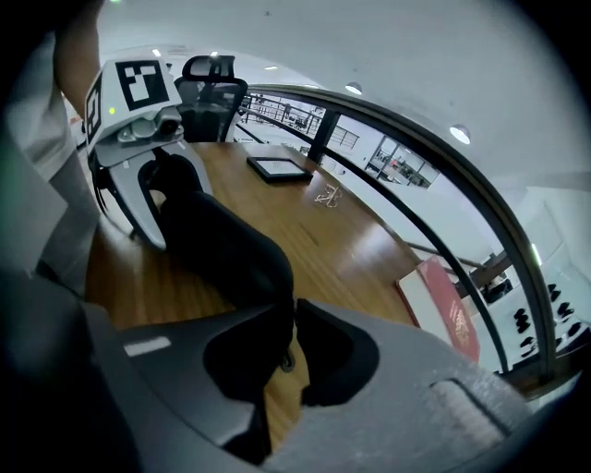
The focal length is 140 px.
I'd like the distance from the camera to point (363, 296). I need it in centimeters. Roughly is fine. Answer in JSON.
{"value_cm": 18}
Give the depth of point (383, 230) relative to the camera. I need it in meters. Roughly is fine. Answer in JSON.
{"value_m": 0.34}
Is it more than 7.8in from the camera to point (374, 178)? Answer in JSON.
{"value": true}
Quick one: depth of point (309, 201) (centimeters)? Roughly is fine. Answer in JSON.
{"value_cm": 30}
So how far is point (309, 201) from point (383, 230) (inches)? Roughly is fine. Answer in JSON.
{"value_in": 9}
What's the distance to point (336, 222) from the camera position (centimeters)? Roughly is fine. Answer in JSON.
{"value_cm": 28}
